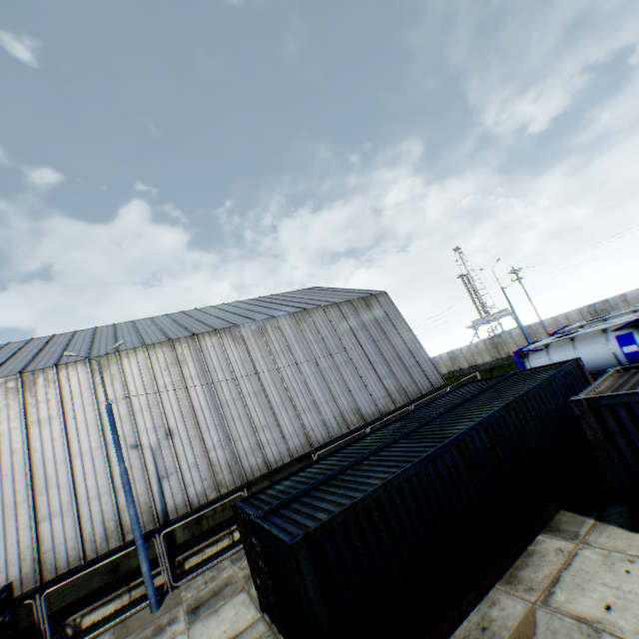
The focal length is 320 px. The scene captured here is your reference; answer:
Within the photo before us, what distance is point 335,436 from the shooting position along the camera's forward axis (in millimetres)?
20516

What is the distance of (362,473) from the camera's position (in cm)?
827

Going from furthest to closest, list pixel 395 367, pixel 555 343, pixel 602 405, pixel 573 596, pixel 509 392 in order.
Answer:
pixel 395 367
pixel 555 343
pixel 509 392
pixel 602 405
pixel 573 596

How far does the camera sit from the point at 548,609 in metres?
6.02

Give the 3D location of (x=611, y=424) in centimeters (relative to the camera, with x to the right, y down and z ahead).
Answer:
(638, 230, 698)

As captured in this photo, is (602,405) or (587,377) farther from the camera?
(587,377)

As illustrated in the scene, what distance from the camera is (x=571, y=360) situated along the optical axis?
1165 cm

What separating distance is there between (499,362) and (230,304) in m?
33.3

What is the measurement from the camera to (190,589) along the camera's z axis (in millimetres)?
12219

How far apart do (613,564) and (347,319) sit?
68.6ft

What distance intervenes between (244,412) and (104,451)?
7.12 m

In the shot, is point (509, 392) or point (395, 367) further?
point (395, 367)

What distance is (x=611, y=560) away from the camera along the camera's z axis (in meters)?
6.54

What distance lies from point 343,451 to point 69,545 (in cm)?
1283

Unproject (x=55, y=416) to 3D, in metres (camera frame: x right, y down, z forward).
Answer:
(-13.25, 4.88, 16.03)

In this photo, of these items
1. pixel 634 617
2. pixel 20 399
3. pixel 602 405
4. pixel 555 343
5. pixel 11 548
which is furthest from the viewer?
pixel 555 343

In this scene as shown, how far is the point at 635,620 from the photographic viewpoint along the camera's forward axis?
5.26 meters

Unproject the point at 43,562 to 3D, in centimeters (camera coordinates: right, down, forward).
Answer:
(-1142, 1006, 1322)

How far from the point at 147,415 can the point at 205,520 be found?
6.24 meters

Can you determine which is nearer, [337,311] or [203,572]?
[203,572]

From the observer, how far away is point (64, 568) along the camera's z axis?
13328mm

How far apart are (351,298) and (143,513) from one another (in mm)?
20689

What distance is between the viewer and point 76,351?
65.4 ft
